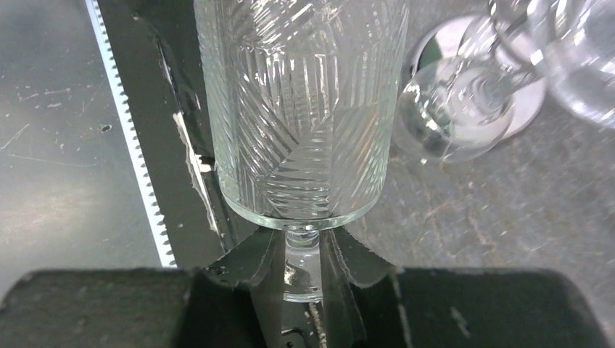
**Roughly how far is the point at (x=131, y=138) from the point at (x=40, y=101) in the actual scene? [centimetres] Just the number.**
11.5

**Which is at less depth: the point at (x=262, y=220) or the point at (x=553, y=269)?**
point at (x=262, y=220)

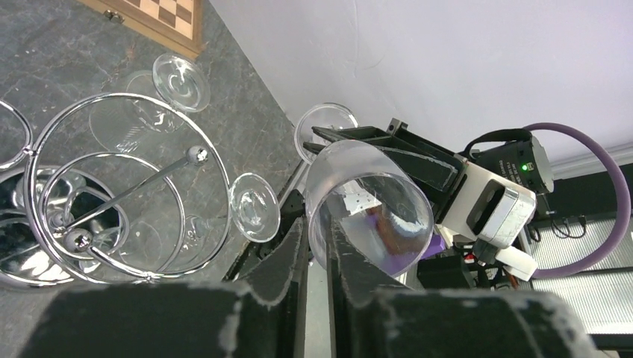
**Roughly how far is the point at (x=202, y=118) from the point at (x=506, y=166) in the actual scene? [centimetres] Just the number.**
50.4

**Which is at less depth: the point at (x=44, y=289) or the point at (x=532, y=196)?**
point at (x=532, y=196)

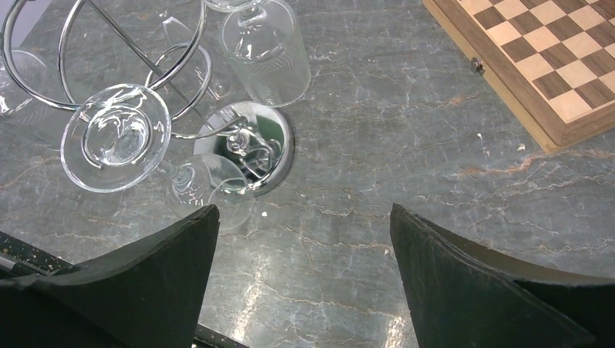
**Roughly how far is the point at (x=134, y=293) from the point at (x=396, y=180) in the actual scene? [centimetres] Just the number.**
34.7

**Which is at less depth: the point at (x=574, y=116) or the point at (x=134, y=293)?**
point at (x=134, y=293)

